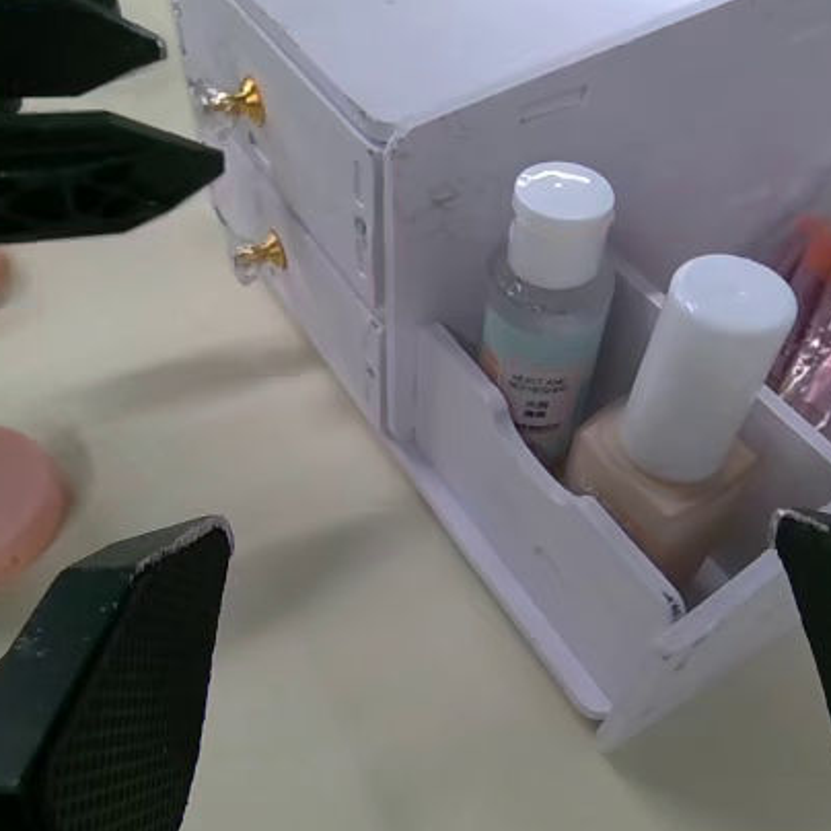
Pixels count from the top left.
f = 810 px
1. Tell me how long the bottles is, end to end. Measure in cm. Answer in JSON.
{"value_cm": 6.6}
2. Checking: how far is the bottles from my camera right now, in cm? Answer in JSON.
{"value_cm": 18.0}
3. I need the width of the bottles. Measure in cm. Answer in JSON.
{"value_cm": 2.8}
